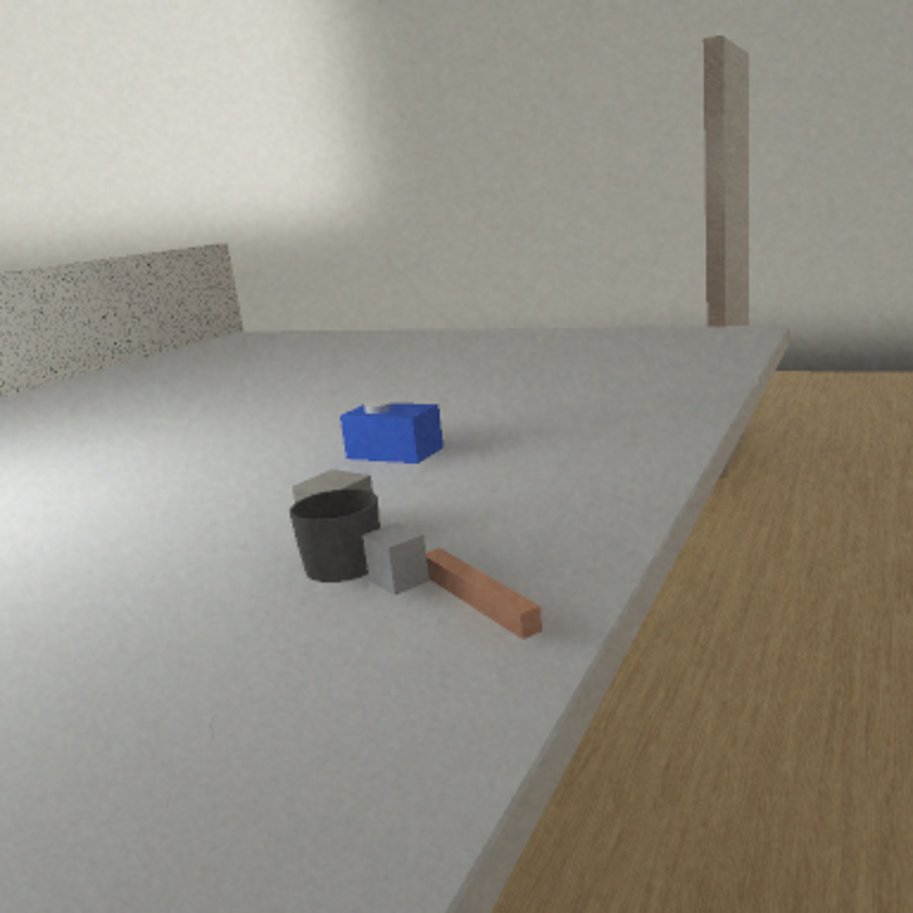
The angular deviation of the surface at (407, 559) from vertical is 0 degrees.
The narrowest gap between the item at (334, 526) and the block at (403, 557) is 0.6 centimetres.
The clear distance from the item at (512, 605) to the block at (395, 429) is 24.0 centimetres.
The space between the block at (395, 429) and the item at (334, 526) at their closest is 18.9 centimetres.
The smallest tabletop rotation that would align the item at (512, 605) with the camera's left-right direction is 59 degrees.
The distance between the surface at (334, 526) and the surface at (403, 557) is 5.1 centimetres.
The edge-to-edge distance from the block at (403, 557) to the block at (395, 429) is 22.8 centimetres.
